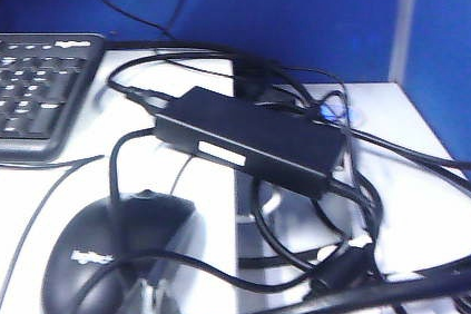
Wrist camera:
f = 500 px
1. Which of the keyboard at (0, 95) and the black mouse sits nearer to my fingertips?
The black mouse
